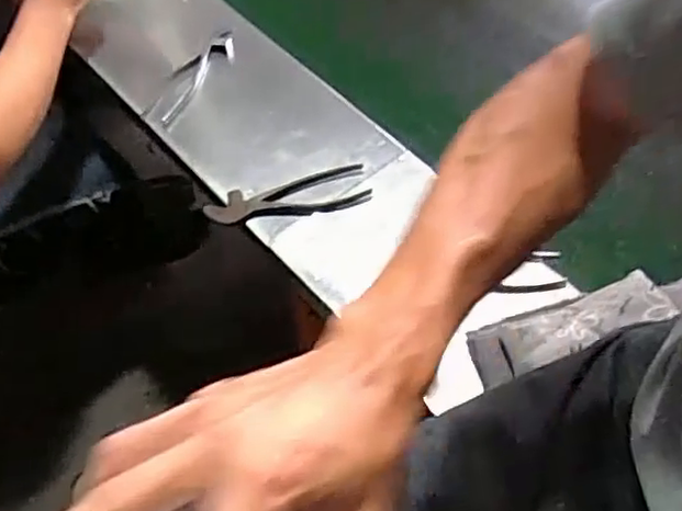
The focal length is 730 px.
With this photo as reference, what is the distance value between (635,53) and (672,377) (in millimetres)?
209

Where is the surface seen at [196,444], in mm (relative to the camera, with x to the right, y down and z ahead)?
(-59, 78, 303)

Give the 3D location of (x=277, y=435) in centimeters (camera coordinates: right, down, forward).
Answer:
(-2.6, 7.4, 30.3)

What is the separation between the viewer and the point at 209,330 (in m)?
1.432

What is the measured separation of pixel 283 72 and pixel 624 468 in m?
0.706

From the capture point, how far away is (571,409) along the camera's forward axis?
0.564 m

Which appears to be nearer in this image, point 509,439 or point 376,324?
point 376,324

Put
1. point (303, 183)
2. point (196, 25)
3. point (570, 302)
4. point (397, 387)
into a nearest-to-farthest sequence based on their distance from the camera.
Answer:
point (397, 387)
point (570, 302)
point (303, 183)
point (196, 25)

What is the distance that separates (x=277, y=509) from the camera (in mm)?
278

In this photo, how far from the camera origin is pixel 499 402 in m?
0.588

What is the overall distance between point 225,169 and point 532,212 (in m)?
0.596

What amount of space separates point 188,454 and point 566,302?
567 millimetres

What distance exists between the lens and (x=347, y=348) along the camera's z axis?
344 millimetres

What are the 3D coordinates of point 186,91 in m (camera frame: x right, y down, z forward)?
(-0.212, -0.226, 1.017)

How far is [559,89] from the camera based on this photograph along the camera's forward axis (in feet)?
1.317

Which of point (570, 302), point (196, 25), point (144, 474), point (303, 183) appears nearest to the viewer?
point (144, 474)

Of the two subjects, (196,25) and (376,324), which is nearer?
(376,324)

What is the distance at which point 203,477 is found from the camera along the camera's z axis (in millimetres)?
295

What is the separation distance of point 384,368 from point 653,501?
24.5 centimetres

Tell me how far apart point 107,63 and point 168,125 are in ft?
0.715

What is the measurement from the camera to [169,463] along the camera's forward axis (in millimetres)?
298

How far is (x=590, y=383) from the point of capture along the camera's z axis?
567 millimetres

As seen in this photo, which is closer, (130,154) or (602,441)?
(602,441)
